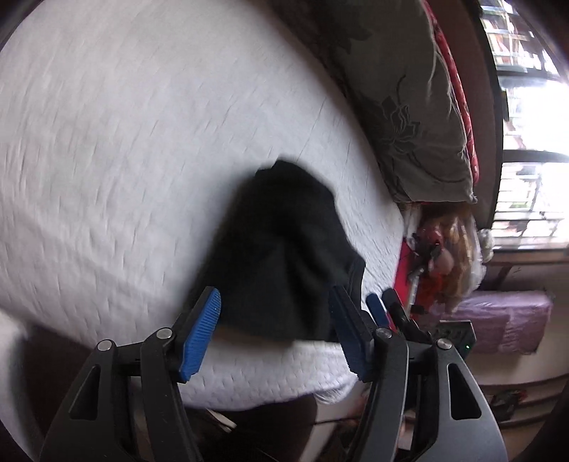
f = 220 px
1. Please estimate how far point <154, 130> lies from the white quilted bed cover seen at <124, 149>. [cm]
2.8 centimeters.
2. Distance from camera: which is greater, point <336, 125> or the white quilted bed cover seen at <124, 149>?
Point <336, 125>.
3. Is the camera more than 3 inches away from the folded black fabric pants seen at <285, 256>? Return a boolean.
True
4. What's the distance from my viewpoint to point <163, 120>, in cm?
13.7 centimeters.
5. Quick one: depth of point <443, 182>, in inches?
16.5 inches.
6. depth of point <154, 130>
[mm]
134 millimeters.
